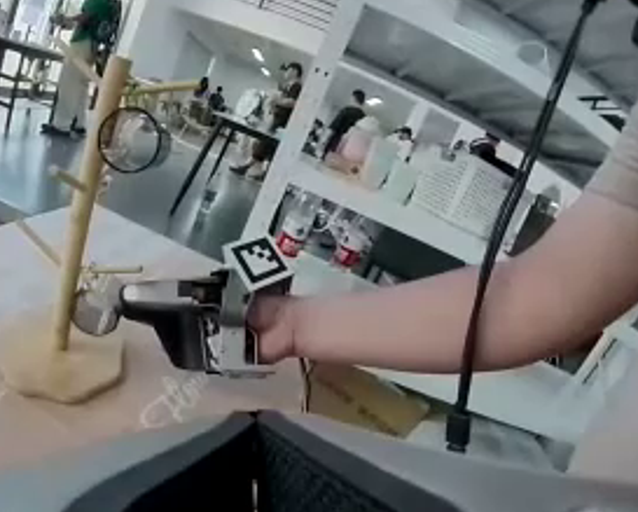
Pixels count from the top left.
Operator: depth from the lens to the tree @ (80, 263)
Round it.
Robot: 0.31 m
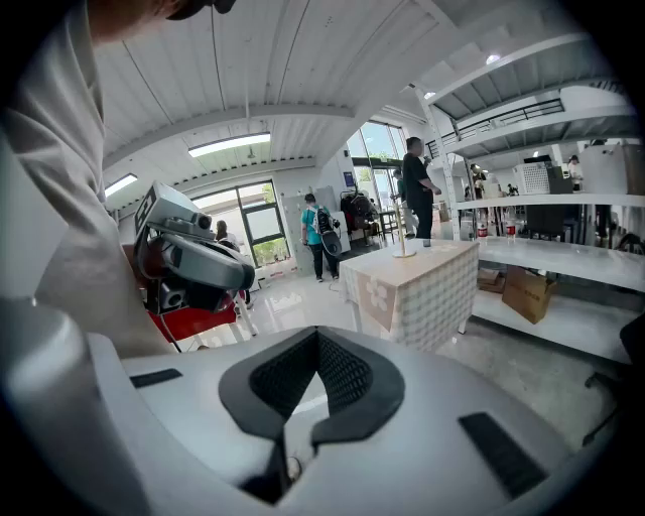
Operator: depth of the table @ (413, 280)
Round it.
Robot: 0.59 m
